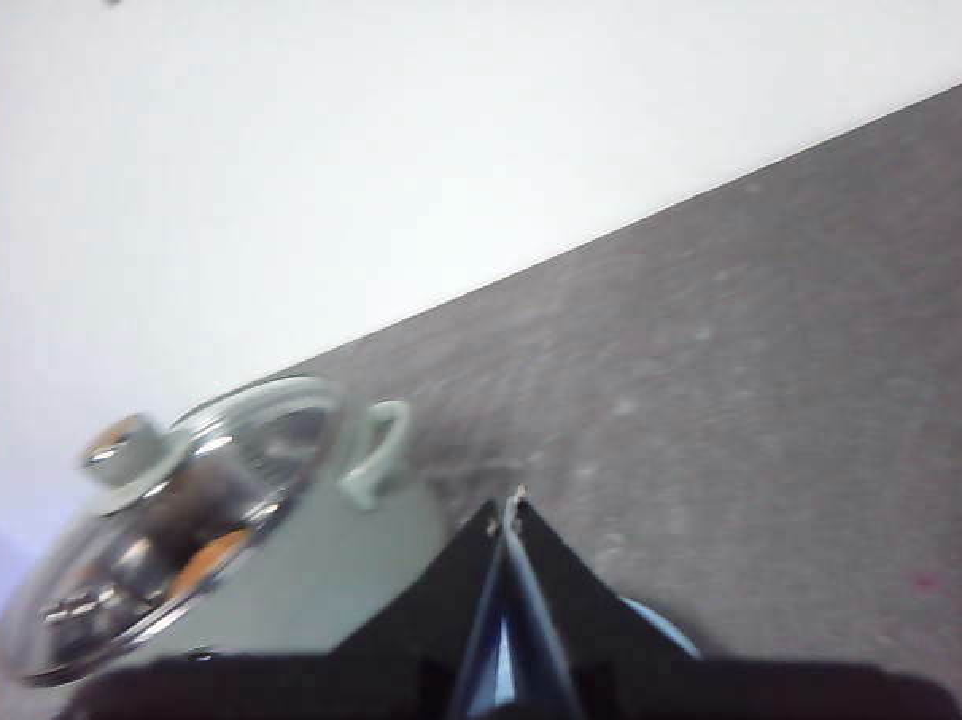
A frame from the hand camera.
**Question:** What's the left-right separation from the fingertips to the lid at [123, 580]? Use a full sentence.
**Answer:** The TCP must translate sideways to align with the lid, by 9.9 inches left.

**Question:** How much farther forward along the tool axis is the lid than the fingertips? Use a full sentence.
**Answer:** Along where the gripper points, the separation between its tips and the lid is 11.1 inches.

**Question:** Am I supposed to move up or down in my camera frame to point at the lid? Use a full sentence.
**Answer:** In my own camera frame, to point at the lid I have to go down.

